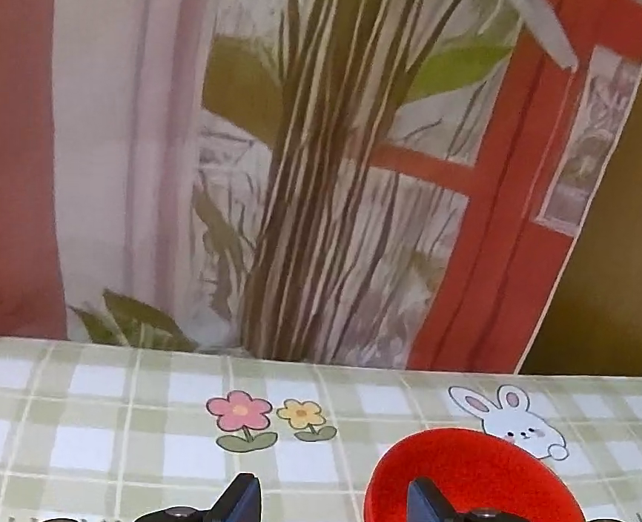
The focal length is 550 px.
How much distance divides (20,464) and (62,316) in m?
0.154

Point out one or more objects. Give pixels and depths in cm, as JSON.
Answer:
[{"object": "printed backdrop", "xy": [266, 115], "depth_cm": 33.2}, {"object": "red bowl", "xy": [490, 486], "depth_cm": 27.0}]

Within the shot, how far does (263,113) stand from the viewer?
1.088 feet

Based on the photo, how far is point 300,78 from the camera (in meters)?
0.322

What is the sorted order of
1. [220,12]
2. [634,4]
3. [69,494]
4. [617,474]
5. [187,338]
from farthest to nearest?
[187,338]
[617,474]
[634,4]
[220,12]
[69,494]

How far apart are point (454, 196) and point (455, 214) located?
0.046 ft

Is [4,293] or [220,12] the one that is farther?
[4,293]

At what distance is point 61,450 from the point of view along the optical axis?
27.2 centimetres

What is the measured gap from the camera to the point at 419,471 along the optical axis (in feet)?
0.867

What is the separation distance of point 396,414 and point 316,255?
4.93 inches

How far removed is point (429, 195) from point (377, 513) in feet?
0.731

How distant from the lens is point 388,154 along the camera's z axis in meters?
0.360

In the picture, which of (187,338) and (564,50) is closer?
(564,50)

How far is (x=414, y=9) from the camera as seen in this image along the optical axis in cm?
30.5

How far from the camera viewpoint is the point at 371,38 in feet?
1.023

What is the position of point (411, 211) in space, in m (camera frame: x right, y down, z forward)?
(0.062, -0.035, 0.381)

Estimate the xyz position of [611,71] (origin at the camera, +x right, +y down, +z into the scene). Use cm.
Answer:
(20.5, -14.4, 34.2)

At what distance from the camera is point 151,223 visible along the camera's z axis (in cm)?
36.0
